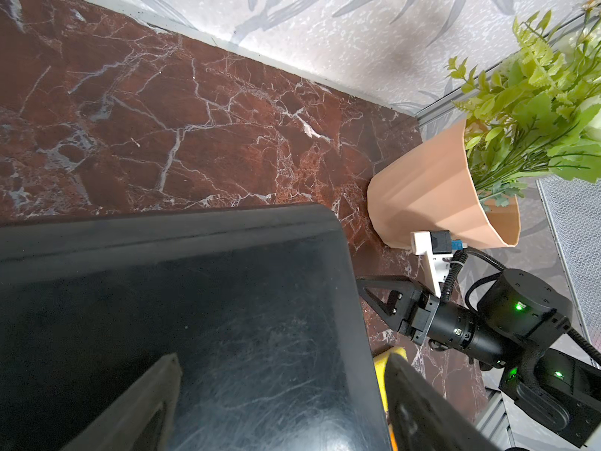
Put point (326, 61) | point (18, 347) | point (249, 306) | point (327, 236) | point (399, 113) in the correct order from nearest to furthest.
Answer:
1. point (18, 347)
2. point (249, 306)
3. point (327, 236)
4. point (326, 61)
5. point (399, 113)

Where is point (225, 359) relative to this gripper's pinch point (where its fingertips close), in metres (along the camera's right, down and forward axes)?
(-0.025, 0.004, 0.012)

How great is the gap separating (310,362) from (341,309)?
0.04 m

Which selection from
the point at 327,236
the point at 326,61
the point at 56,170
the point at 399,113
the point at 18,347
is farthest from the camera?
the point at 399,113

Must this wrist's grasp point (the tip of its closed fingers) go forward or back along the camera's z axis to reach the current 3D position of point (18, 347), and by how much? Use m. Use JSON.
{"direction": "back", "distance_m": 0.024}

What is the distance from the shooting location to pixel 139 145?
270mm

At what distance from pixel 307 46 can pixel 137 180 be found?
37.4cm

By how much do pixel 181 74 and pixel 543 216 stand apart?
0.80m

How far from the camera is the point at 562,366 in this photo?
0.32m

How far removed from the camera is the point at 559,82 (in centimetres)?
29.7

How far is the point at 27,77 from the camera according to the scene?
21.8cm

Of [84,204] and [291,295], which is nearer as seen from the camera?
[291,295]

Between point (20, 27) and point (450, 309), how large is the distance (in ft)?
1.88

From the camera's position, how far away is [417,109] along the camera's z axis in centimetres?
75.9

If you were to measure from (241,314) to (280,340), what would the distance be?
25 millimetres

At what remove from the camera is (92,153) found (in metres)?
0.24

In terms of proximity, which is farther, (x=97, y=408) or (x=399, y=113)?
(x=399, y=113)

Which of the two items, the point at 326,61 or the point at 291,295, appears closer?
the point at 291,295

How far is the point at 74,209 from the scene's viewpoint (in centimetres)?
22.3

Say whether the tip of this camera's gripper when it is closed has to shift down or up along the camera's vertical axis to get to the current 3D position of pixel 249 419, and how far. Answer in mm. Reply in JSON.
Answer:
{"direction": "down", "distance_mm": 28}

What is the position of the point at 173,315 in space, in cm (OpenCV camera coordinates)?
(-5.2, 3.4, 9.8)

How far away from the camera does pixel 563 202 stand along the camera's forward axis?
582 mm

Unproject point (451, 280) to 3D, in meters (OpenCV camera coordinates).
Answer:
(0.202, 0.069, 0.362)

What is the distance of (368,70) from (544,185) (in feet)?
1.34

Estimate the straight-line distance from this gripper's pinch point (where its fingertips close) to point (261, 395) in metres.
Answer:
0.03

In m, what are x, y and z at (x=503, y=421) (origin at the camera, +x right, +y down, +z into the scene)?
(0.505, 0.462, 0.683)

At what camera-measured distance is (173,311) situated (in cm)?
9.9
